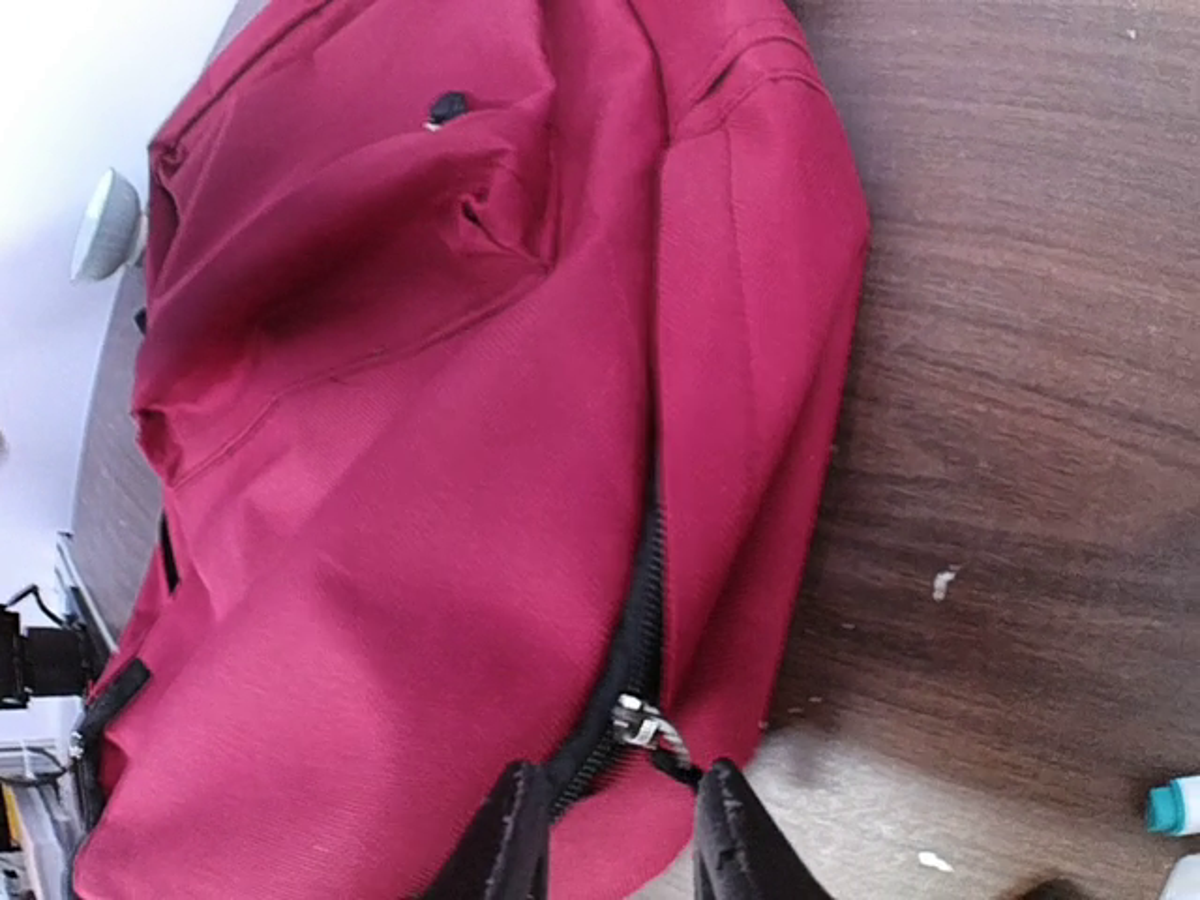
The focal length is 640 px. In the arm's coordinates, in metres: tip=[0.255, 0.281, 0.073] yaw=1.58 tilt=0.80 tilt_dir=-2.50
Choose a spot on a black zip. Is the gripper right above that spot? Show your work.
Black zip: pixel (589, 754)
Going straight down, the gripper lands at: (670, 758)
Gap right in the image ≈ -0.011 m
Gap up in the image ≈ 0.002 m
Image right, in the arm's axes = (cos(yaw), sin(yaw)) = (cos(1.58), sin(1.58)) = (-0.009, 1.000)
Image up, in the arm's axes = (-sin(yaw), cos(yaw)) = (-1.000, -0.009)
Move = gap right × image right + gap up × image up = -0.011 × (-0.009, 1.000) + 0.002 × (-1.000, -0.009) = (-0.002, -0.011) m
Goal = tip + move = (0.255, 0.281) + (-0.002, -0.011) = (0.253, 0.270) m
Distance to move = √((-0.002)² + (-0.011)²) = 0.011 m
Lined up (within 0.02 m)? 0.011 < 0.02, so yes
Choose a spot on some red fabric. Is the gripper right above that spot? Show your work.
Red fabric: pixel (419, 342)
Going straight down, the gripper lands at: (670, 758)
Gap right in the image ≈ -0.073 m
Gap up in the image ≈ 0.097 m
Image right, in the arm's axes = (cos(yaw), sin(yaw)) = (cos(1.58), sin(1.58)) = (-0.009, 1.000)
Image up, in the arm's axes = (-sin(yaw), cos(yaw)) = (-1.000, -0.009)
Move = gap right × image right + gap up × image up = -0.073 × (-0.009, 1.000) + 0.097 × (-1.000, -0.009) = (-0.096, -0.074) m
Goal = tip + move = (0.255, 0.281) + (-0.096, -0.074) = (0.159, 0.207) m
Distance to move = √((-0.096)² + (-0.074)²) = 0.121 m
Lined up (within 0.02 m)? 0.121 ≥ 0.02, so no
